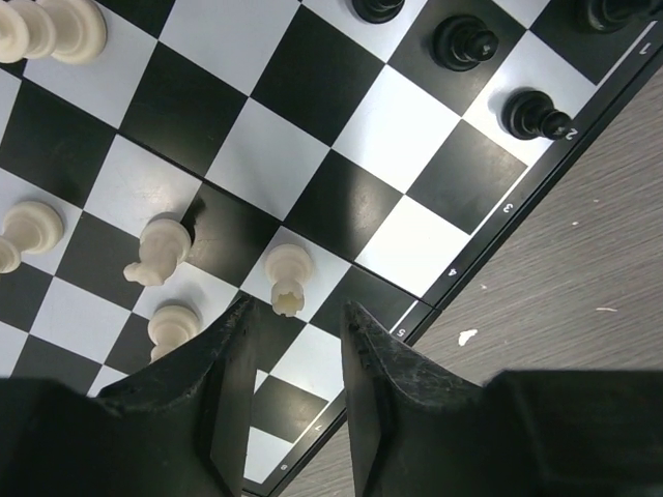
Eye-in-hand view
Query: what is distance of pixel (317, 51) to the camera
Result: 5.4 in.
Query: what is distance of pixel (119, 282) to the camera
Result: 6.6 in.
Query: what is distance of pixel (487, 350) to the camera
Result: 8.6 in.
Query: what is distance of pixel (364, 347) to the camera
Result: 3.8 in.
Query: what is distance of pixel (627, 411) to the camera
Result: 1.3 in.
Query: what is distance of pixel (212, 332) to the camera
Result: 4.1 in.
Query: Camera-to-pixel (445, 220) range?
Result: 6.6 in.
